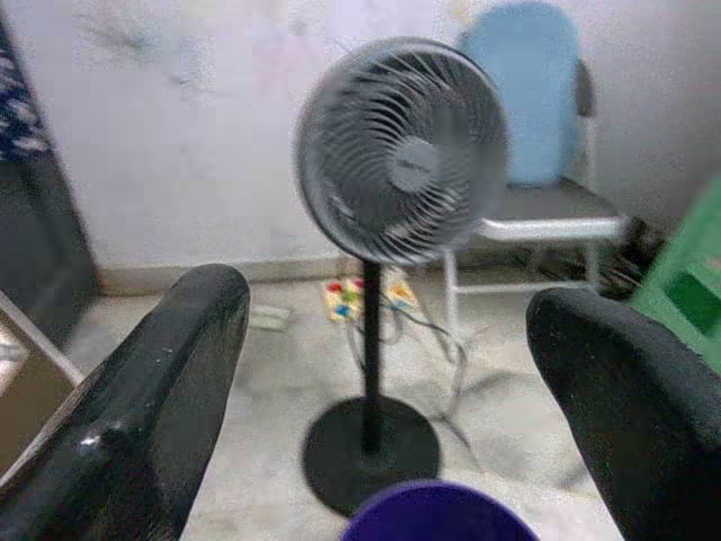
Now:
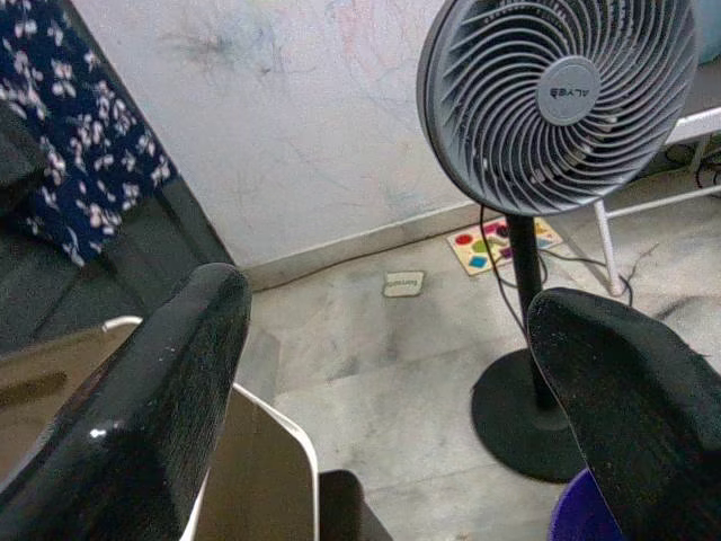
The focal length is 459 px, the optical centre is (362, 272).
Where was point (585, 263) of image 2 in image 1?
[433, 329]
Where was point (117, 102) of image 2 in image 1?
[2, 59]
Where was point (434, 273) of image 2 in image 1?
[300, 313]
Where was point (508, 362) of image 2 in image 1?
[346, 406]
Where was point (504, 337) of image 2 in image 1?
[347, 383]
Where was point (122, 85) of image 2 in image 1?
[13, 45]
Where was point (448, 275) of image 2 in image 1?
[313, 317]
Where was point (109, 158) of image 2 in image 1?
out of view
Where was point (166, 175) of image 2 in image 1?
[39, 149]
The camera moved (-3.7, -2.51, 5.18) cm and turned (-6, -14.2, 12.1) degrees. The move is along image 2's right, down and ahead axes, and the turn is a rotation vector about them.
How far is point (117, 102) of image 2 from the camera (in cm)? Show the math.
Same point in image 1: (2, 59)
Lens distortion: small
Corrected for the turn = (2, 59) rotated by (6, 14.2, -12.1) degrees = (112, 98)
Parallax in x = 112 − 117 = -5 px, too small to triangulate
Depth ≈ 88.5 cm
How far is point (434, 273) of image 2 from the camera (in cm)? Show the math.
Same point in image 1: (300, 313)
Lens distortion: small
Corrected for the turn = (300, 313) rotated by (6, 14.2, -12.1) degrees = (418, 265)
Parallax in x = 418 − 434 = -16 px
Pixels from centre = 418 − 362 = 56 px
Depth = (focal length × move right − pixels from centre × move ahead) / parallax = (459 × (-3.7) − 56 × 5.18) / (-16) = (-1698.3 − 290.08) / (-16) = -1988.38 / (-16) = 124.3 cm
